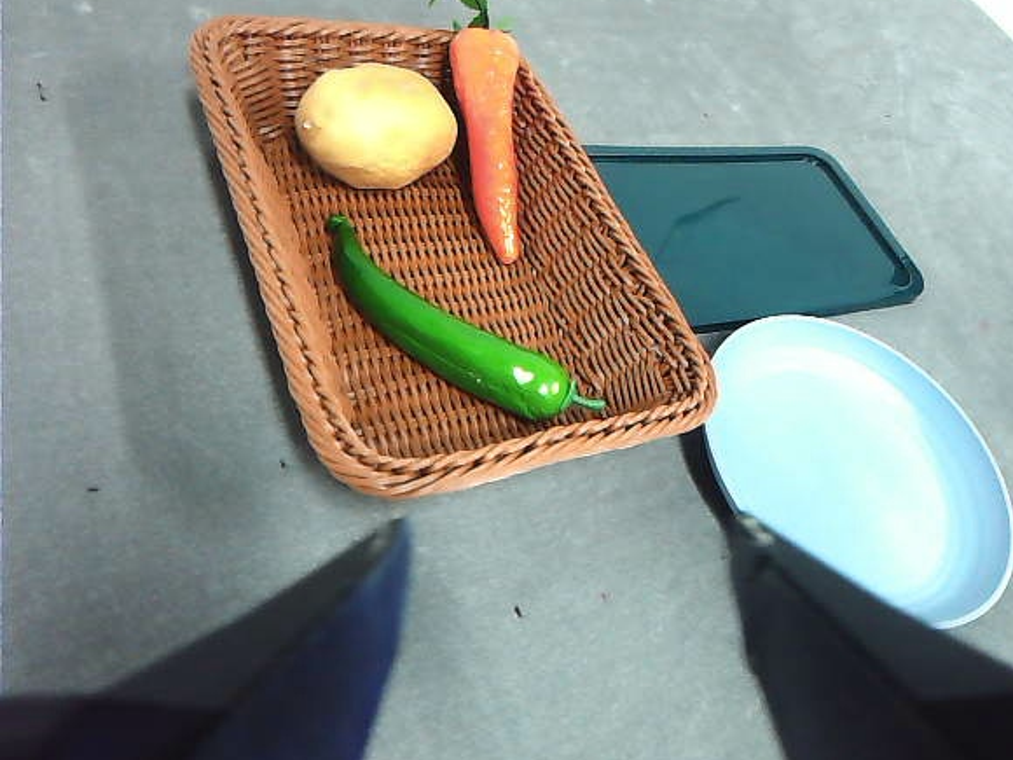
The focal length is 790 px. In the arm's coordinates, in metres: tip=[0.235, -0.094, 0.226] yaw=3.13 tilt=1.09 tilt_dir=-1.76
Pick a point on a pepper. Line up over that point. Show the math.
Pepper: pixel (451, 334)
Where the gripper would land: below the image
Gap right in the image ≈ -0.006 m
Gap up in the image ≈ 0.191 m
Image right, in the arm's axes = (cos(yaw), sin(yaw)) = (cos(3.13), sin(3.13)) = (-1.000, 0.012)
Image up, in the arm's axes = (-sin(yaw), cos(yaw)) = (-0.012, -1.000)
Move = gap right × image right + gap up × image up = -0.006 × (-1.000, 0.012) + 0.191 × (-0.012, -1.000) = (0.004, -0.191) m
Target = tip + move = (0.235, -0.094) + (0.004, -0.191) = (0.239, -0.285) m
Length of the move = √(0.004² + (-0.191)²) = 0.191 m
Already lined up (within 0.02 m)? 0.191 ≥ 0.02, so no
